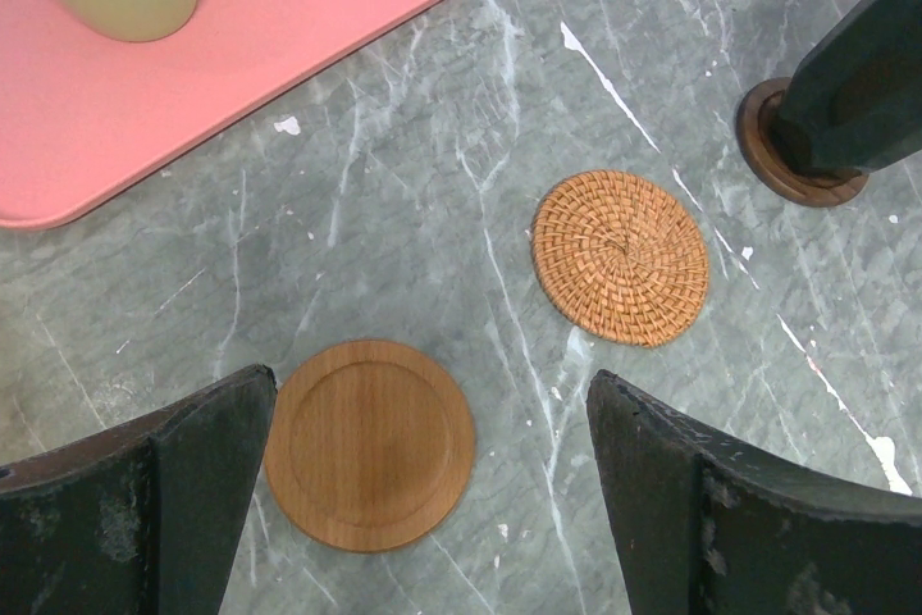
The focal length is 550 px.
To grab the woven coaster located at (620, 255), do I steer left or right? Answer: right
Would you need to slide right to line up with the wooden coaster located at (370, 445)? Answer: no
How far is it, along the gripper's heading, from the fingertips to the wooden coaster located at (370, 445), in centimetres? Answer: roughly 2.5 cm
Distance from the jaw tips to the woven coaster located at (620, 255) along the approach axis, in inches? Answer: roughly 4.9 in
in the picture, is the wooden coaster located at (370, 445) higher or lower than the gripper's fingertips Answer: lower
